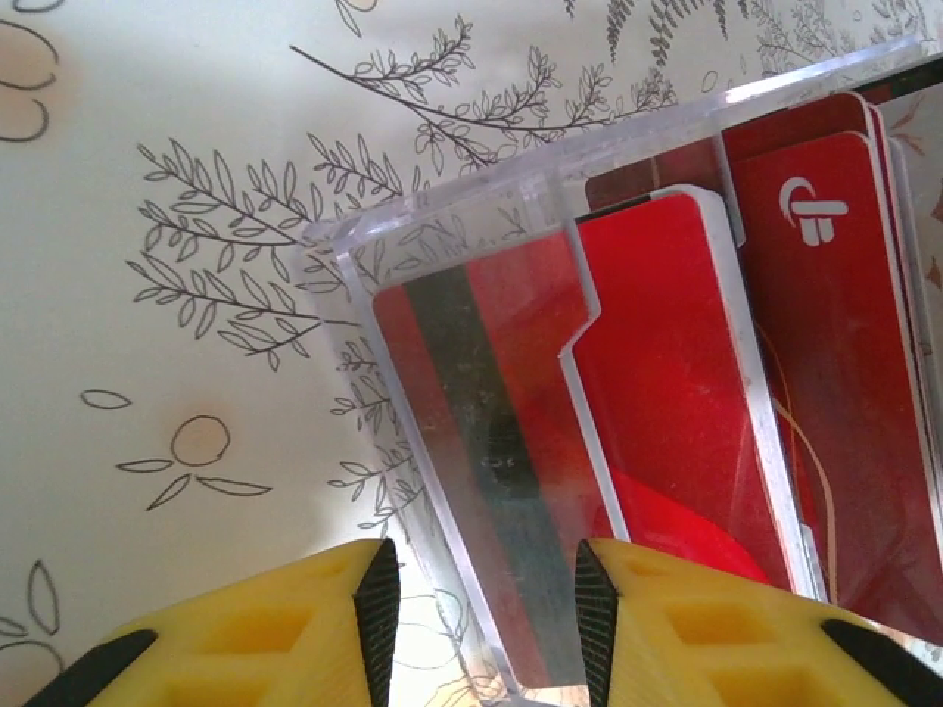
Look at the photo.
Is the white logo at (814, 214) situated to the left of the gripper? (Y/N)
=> N.
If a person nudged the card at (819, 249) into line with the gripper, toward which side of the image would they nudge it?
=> Left.
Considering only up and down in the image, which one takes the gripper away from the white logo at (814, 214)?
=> Down.
